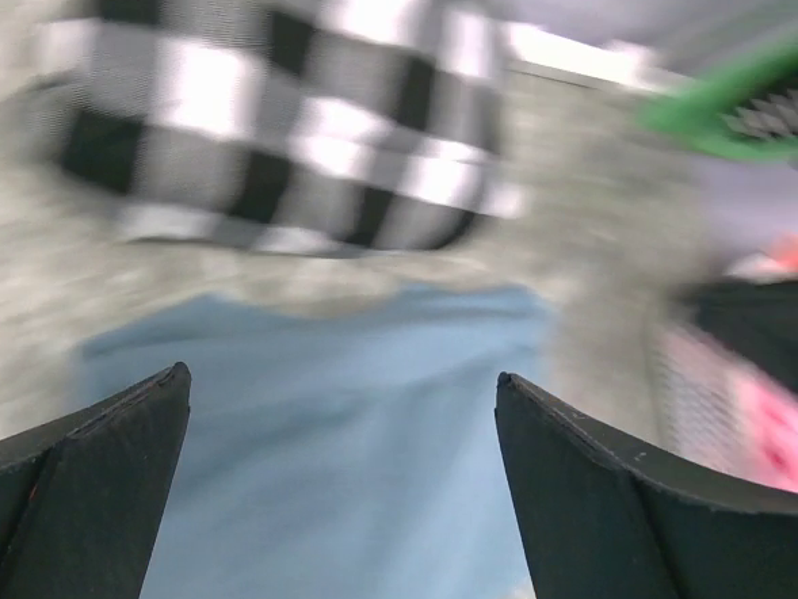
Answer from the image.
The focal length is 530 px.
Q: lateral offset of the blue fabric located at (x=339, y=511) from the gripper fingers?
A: Left: 0.8cm.
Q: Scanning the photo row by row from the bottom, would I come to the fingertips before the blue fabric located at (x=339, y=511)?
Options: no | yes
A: no
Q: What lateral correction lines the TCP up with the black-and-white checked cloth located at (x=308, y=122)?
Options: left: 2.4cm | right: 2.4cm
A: left: 2.4cm
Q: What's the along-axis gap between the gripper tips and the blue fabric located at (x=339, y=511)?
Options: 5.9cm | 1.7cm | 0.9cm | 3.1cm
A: 3.1cm
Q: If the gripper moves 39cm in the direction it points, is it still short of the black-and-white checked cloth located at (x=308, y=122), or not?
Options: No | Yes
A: No
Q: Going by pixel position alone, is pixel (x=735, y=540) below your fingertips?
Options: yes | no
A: yes
